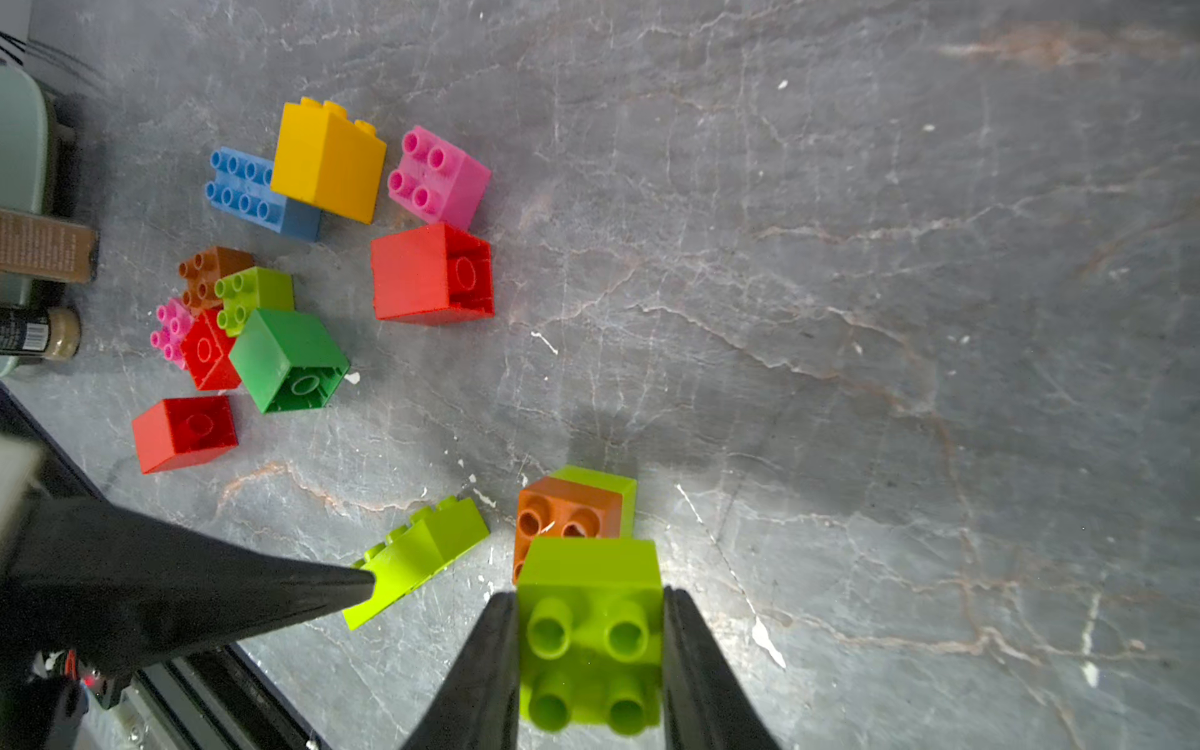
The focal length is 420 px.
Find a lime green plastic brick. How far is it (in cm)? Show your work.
Location: (444, 529)
Edges: (389, 534), (424, 582)
Size in pixels = √((424 − 389)² + (582 − 534)²) = 59 px
Actual size ≈ 2.5 cm
Depth = focal length × actual size / size in pixels = 420 × 2.5 / 59 = 17.8 cm
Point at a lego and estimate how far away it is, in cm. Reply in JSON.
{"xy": [331, 154], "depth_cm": 19.0}
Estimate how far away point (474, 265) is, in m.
0.189
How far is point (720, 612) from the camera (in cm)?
15.6
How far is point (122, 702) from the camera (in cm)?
31.5
